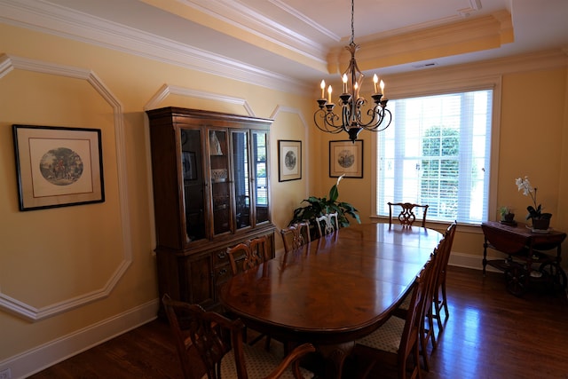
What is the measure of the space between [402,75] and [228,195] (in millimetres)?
3079

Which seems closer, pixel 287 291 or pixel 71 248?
pixel 287 291

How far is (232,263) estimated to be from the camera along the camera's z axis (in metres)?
2.28

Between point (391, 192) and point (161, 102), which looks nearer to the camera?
point (161, 102)

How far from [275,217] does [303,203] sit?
28.8 inches

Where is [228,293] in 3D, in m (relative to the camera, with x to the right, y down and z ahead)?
(-0.33, 0.62, 1.93)

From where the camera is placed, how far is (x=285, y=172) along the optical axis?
4875mm

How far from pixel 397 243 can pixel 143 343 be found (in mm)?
2365

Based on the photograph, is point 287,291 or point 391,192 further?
point 391,192

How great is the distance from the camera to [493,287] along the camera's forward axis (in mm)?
3748

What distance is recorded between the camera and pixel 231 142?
3.41 metres

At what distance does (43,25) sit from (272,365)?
2.76 metres

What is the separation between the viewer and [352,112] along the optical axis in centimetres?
257

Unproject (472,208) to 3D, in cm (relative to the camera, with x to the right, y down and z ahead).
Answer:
(254, 25, 438)

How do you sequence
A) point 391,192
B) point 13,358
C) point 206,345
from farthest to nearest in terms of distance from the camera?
point 391,192
point 13,358
point 206,345

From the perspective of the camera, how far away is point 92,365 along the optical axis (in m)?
2.47

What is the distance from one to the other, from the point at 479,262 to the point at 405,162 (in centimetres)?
167

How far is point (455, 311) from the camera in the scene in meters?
3.20

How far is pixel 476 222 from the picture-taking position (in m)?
4.36

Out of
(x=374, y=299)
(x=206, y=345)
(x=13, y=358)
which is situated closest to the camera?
(x=206, y=345)

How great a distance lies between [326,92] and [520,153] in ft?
9.20

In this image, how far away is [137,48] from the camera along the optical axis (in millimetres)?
2922

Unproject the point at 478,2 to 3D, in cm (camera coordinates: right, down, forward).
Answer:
(186, -178, 310)
